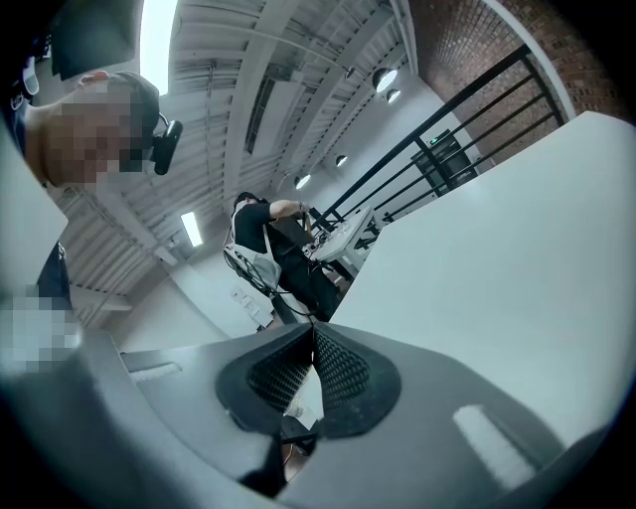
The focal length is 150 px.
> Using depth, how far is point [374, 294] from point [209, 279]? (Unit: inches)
They're about 155.6 in apart.
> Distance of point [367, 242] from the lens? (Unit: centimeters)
Somewhere near 222.7 cm.
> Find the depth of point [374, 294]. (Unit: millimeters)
Close to 317 mm.
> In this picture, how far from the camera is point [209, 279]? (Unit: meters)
Roughly 3.128 m from the viewpoint.
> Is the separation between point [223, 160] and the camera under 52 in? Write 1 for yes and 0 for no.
0
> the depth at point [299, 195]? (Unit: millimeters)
I'd estimate 4962 mm.
